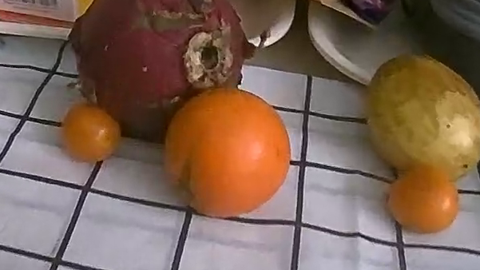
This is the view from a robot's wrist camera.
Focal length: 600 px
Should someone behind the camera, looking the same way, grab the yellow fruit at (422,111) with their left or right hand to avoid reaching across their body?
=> Right.
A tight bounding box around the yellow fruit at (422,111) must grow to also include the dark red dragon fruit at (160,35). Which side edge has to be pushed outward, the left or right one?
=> Left.
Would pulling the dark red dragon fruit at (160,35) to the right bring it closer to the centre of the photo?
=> Yes.
